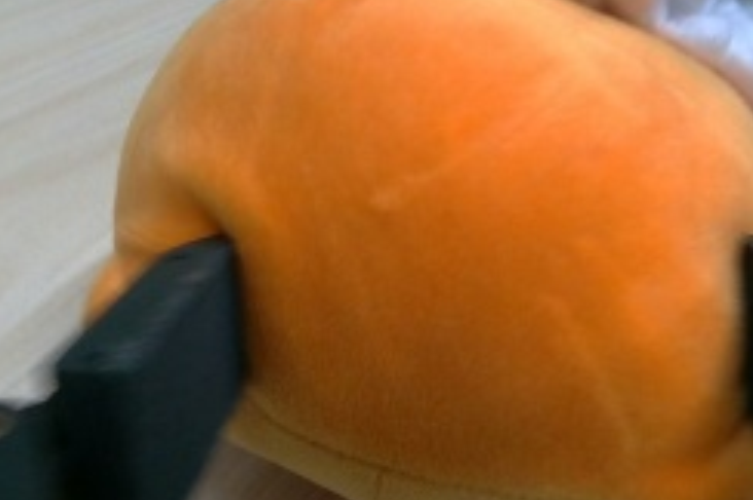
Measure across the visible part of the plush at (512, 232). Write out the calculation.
Real span: about 8.6 cm
Edges: (118, 179), (735, 263)
Span in the image = sqrt((735 - 118)^2 + (263 - 179)^2) = 623 px
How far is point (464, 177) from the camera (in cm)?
7.9
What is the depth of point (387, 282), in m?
0.081
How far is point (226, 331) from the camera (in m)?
0.083
